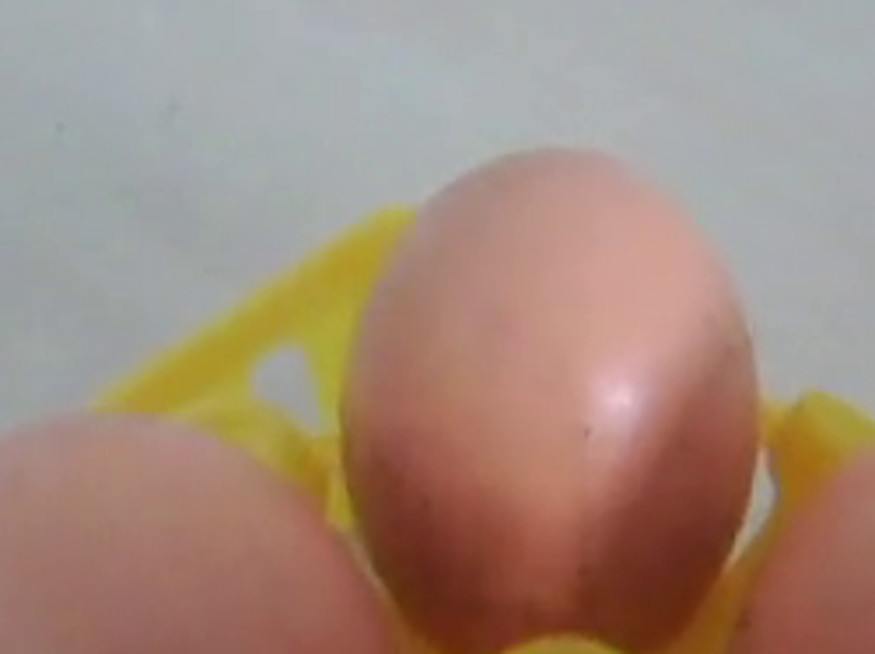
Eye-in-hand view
Width of the brown egg at pixel (547, 396) please. (Unit: cm) No need to be exact. Return JSON. -> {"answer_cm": 4}
How far away does the outer egg at pixel (127, 606) sit from the point where this was shot (cm)? No need to be exact. Return JSON. -> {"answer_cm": 14}
